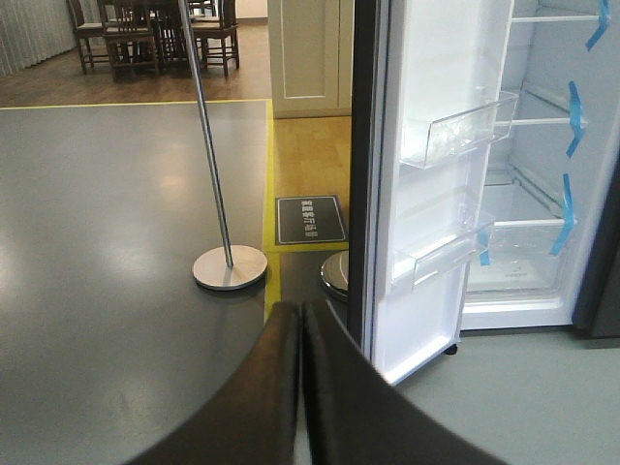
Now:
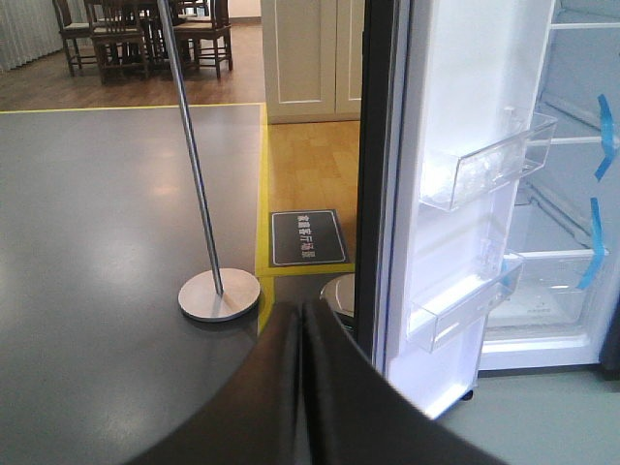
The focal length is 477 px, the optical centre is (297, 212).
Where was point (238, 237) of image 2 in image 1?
[246, 220]
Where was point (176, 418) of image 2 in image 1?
[193, 368]
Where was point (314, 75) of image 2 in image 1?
[318, 71]
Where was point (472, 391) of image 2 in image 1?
[455, 346]
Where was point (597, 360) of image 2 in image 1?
[570, 321]
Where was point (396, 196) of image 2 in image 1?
[381, 157]
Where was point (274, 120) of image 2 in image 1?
[280, 115]
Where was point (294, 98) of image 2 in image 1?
[298, 94]
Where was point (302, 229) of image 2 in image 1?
[306, 212]
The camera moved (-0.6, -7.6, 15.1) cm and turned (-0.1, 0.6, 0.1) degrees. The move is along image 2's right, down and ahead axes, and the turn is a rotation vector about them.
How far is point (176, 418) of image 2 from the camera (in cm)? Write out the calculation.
Same point in image 1: (193, 368)
Lens distortion: small
Corrected for the turn = (193, 368) rotated by (0.1, -0.6, -0.1) degrees = (188, 368)
Disparity in y = 368 - 418 = -50 px
Pixels from centre = 368 - 212 = 156 px
Depth = (focal length * move down - pixels from centre * move ahead) / disparity = (477 * (-7.6) - 156 * 15.1) / (-50) = (-3625.2 - 2355.6) / (-50) = -5980.8 / (-50) = 119.6 cm
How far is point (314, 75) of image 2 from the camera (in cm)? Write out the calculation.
Same point in image 1: (318, 71)
Lens distortion: small
Corrected for the turn = (318, 71) rotated by (0.1, -0.6, -0.1) degrees = (313, 70)
Disparity in y = 70 - 75 = -5 px, too small to triangulate
Depth by eye ~ 336.9 cm
